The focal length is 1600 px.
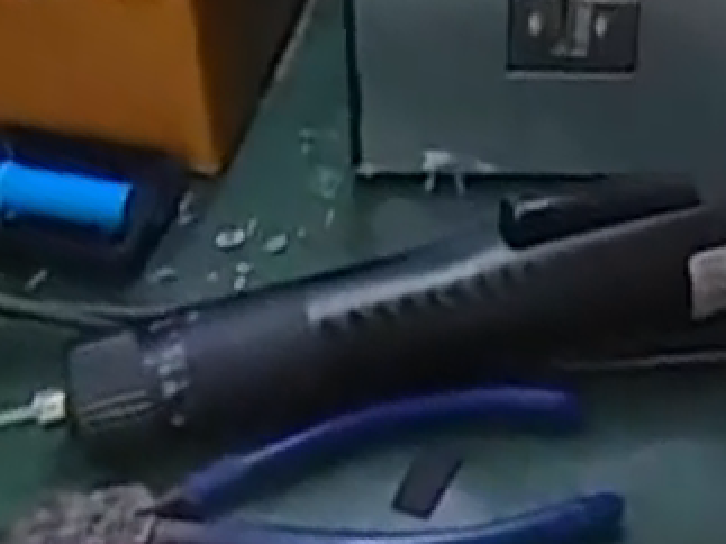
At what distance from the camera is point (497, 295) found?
412 mm

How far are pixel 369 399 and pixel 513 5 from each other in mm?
120

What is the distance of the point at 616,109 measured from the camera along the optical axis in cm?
46.9

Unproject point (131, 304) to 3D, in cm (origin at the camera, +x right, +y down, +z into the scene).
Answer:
(-6.4, 0.9, 45.0)

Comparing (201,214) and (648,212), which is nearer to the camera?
(648,212)

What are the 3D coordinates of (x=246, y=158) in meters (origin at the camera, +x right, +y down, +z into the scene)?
(-0.037, -0.036, 0.507)

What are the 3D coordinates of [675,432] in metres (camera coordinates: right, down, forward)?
(0.084, 0.043, 0.426)

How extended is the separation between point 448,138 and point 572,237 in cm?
8.4

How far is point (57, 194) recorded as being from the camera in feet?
1.576

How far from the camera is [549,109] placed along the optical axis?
47.3 centimetres

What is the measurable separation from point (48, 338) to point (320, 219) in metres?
0.093

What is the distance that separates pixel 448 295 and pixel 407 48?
0.291 feet

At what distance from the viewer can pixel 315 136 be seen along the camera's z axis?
1.695ft

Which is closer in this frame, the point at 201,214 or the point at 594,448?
the point at 594,448

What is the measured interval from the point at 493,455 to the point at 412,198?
108mm

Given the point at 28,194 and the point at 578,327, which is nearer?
the point at 578,327

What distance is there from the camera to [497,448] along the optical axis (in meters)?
0.421

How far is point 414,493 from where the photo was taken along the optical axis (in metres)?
0.415

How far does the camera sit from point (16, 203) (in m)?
0.481

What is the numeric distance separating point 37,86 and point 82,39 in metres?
0.024

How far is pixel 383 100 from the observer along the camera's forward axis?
18.84 inches
